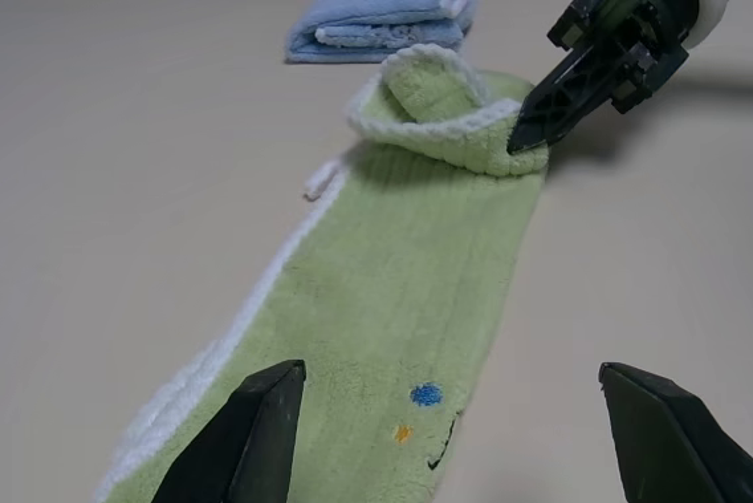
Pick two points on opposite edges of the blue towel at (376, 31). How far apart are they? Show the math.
Actual size ≈ 16.4 cm
Edges: (290, 31), (465, 31)
Apparent size = 465 - 290 = 175 px
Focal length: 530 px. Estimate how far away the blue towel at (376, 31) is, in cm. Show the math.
Distance = focal length × actual size / apparent size = 530 × 16.4 / 175 = 49.7 cm
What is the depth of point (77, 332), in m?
0.271
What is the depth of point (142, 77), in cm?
50.5
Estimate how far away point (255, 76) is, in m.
0.485
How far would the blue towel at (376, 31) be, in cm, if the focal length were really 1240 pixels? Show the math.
Distance = focal length × actual size / apparent size = 1240 × 16.4 / 175 = 116.2 cm
